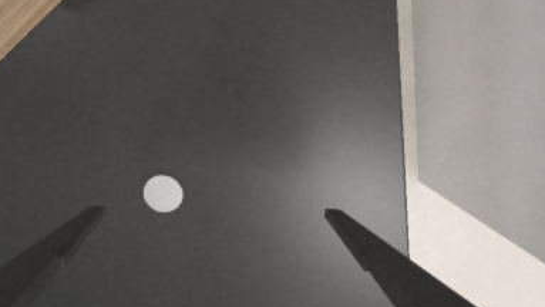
How far does the camera sit from the coin near (162, 192)?
About 6.2 in

quick check: point (217, 44) or point (419, 203) closer to cam?
Point (217, 44)

Distance between point (27, 41) and the coin near (162, 192) please
About 3.9 in

Distance, point (419, 203) to point (70, 90)?
About 35.9 in

Tell me how much more distant point (171, 303) is than point (27, 41).
About 2.0 in

